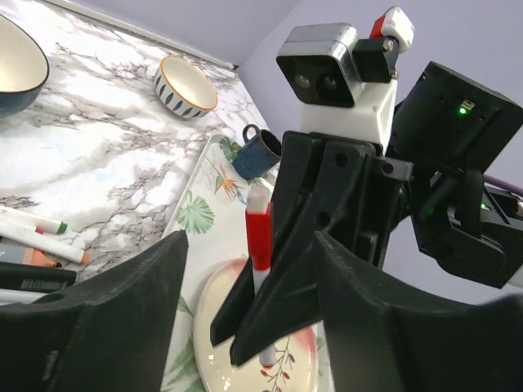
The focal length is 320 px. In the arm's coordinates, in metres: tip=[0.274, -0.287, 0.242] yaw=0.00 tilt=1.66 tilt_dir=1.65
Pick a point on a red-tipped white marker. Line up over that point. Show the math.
Red-tipped white marker: at (258, 222)
Where the gripper would land: (250, 240)
Offset right in the image ≈ -0.009 m, ignoring height (the point only appears right of the landing spot because of the viewpoint)
Offset up in the image ≈ -0.005 m, ignoring height (the point only appears above the landing spot because of the viewpoint)
Image right, in the arm's axes = (cos(yaw), sin(yaw)) = (cos(0.00), sin(0.00)) = (1.000, 0.000)
Image up, in the arm's axes = (-sin(yaw), cos(yaw)) = (0.000, 1.000)
Move = offset right × image right + offset up × image up = -0.009 × (1.000, 0.000) + (-0.005) × (0.000, 1.000) = (-0.009, -0.005) m
Goal = tip + move = (0.274, -0.287) + (-0.009, -0.005) = (0.265, -0.292) m
Distance to move = √((-0.009)² + (-0.005)²) = 0.010 m
Lined up before the move (within 0.02 m)? 0.010 < 0.02, so yes
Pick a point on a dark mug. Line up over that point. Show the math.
Dark mug: at (260, 153)
Where the gripper would land: (250, 240)
Offset right in the image ≈ 0.137 m
Offset up in the image ≈ 0.355 m
Image right, in the arm's axes = (cos(yaw), sin(yaw)) = (cos(0.00), sin(0.00)) = (1.000, 0.000)
Image up, in the arm's axes = (-sin(yaw), cos(yaw)) = (0.000, 1.000)
Move = offset right × image right + offset up × image up = 0.137 × (1.000, 0.000) + 0.355 × (0.000, 1.000) = (0.137, 0.355) m
Goal = tip + move = (0.274, -0.287) + (0.137, 0.355) = (0.411, 0.068) m
Distance to move = √(0.137² + 0.355²) = 0.381 m
Lined up before the move (within 0.02 m)? 0.381 ≥ 0.02, so no
